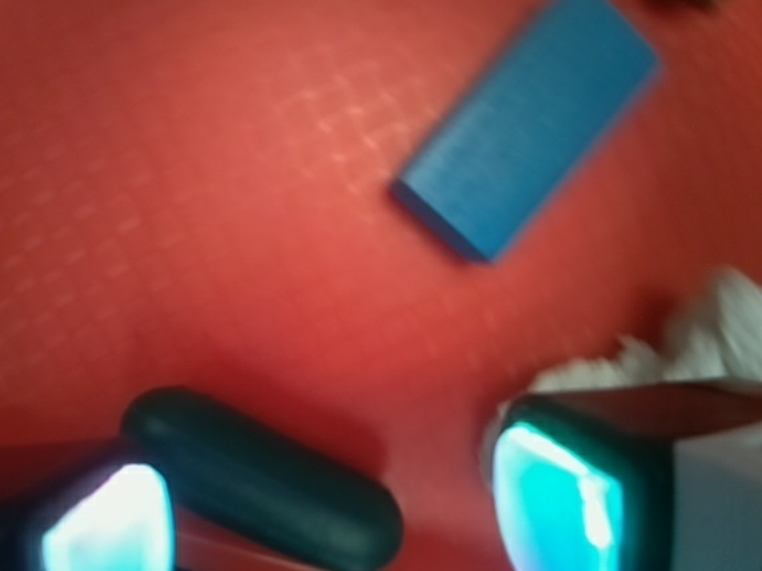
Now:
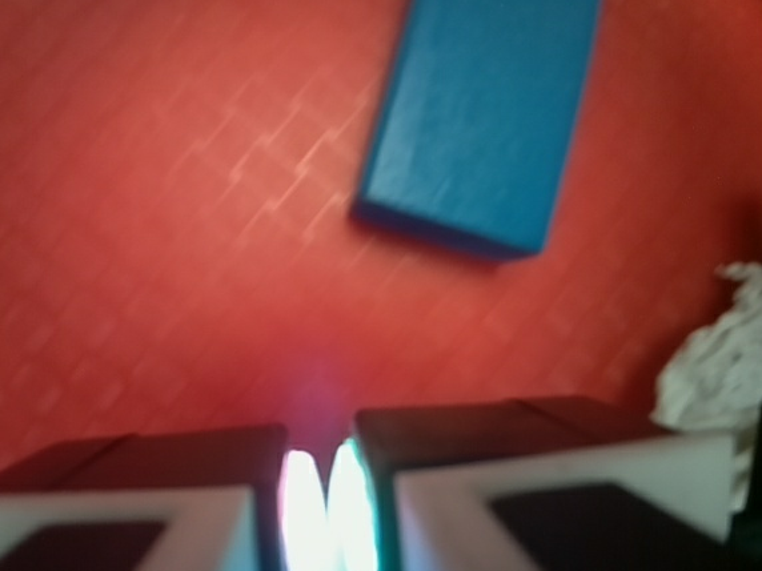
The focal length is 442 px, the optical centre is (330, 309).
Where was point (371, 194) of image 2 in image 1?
[407, 181]
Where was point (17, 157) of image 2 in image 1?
[176, 42]
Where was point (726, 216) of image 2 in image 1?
[638, 301]
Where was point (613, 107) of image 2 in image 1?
[595, 192]
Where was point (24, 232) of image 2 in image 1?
[161, 98]
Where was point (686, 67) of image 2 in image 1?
[664, 187]
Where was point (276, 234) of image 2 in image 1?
[333, 178]
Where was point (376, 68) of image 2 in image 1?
[449, 94]
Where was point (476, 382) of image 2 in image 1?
[419, 332]
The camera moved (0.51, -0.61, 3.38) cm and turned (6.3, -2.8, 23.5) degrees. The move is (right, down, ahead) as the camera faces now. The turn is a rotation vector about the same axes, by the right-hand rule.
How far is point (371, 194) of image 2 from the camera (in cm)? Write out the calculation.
Same point in image 1: (407, 181)
Lens distortion: small
Without the rotation = (407, 181) rotated by (-6.3, 2.8, -23.5) degrees = (380, 207)
Shift in y = 207 - 194 = 13 px
Pixels from centre = 207 - 309 = -102 px
Depth = (focal length · move down - pixels from centre · move ahead) / shift = (442 · (-0.61) - (-102) · 3.38) / 13 = (-269.62 - (-344.76)) / 13 = 75.14 / 13 = 5.8 cm
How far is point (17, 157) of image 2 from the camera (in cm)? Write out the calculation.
Same point in image 1: (176, 42)
Lens distortion: too large to triangulate
Depth ≈ 7.8 cm
